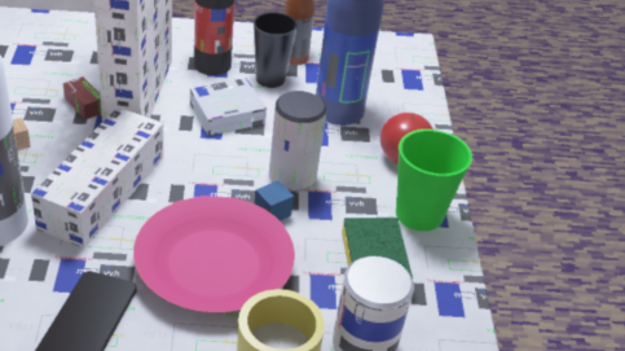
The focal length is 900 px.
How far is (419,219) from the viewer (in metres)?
1.155

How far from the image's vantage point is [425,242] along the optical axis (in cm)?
115.6

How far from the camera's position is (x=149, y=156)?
118.1 centimetres

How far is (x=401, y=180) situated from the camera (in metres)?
1.135

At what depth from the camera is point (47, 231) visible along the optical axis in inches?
43.06

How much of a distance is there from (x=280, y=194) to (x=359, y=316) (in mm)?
255

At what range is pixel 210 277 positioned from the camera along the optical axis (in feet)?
3.497

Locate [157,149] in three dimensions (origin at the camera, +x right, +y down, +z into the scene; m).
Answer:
(-0.208, -0.035, 1.199)

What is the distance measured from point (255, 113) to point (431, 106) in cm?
27.7

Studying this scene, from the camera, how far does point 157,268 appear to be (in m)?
1.059

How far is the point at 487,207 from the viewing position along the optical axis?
248.2cm

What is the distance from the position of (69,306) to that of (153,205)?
202mm

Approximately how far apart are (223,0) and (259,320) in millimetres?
514

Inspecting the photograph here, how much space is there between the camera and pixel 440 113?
1.372 metres

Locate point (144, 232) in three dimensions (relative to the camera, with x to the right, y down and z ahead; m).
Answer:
(-0.205, 0.069, 1.085)

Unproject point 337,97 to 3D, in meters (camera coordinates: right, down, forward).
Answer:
(0.034, -0.110, 1.294)
